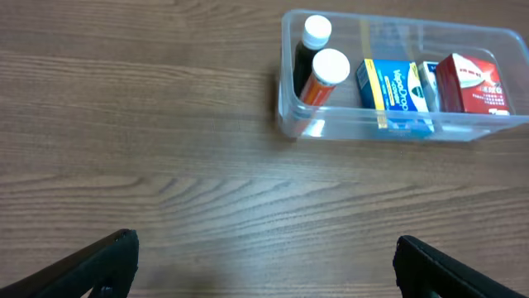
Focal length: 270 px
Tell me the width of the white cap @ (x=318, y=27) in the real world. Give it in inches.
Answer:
1.0 inches
